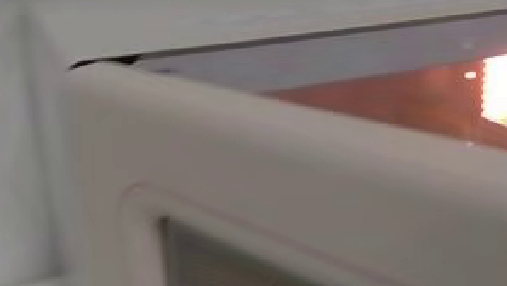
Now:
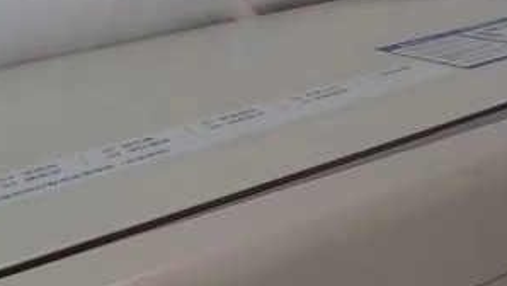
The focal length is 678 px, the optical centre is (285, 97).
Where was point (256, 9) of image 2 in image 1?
out of view
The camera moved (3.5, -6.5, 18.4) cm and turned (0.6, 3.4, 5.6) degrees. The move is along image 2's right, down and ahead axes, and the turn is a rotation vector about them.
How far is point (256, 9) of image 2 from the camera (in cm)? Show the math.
In image 1: out of view, so can't triangulate
Estimated depth ≈ 48.7 cm
